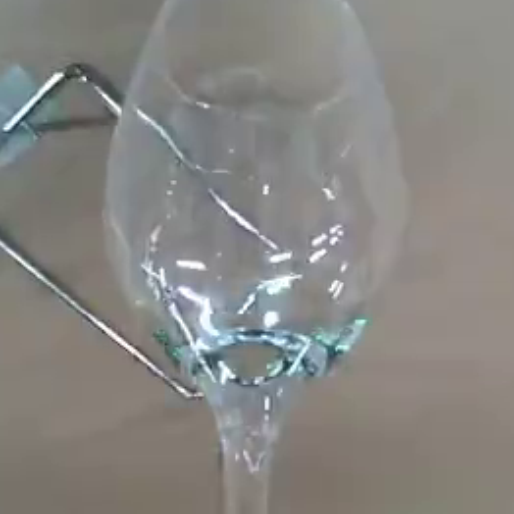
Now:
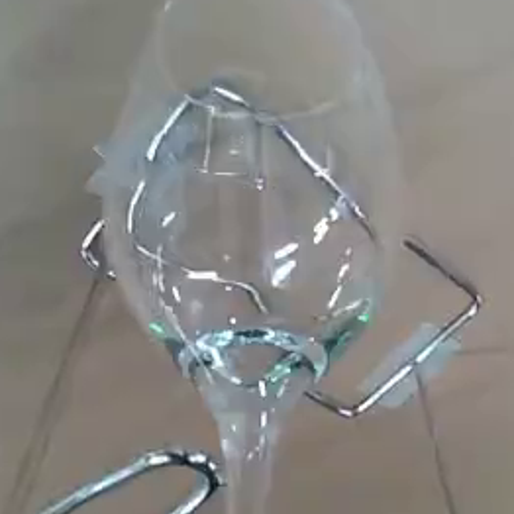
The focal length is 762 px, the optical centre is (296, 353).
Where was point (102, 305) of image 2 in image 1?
out of view
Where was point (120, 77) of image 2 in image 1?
out of view
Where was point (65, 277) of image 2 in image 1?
out of view
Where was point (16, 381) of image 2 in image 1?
out of view
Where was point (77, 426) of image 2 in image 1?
out of view
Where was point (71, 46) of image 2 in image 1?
out of view
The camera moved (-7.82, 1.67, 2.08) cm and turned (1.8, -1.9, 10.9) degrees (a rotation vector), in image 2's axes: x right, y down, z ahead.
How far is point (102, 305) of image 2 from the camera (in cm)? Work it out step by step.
In image 1: out of view, so can't triangulate
Depth ≈ 43.3 cm
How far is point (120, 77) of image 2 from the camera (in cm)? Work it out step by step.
In image 1: out of view, so can't triangulate
Depth ≈ 35.5 cm
